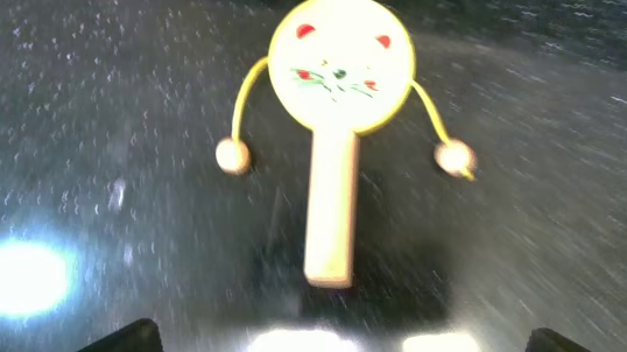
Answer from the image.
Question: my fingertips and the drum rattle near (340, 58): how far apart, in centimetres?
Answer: I'd put it at 8.2 centimetres.

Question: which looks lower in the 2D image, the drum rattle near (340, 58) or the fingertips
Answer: The fingertips are lower in the 2D image.

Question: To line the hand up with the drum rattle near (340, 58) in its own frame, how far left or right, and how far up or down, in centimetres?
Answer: Shift 0.2 centimetres to the left and 6.0 centimetres up.

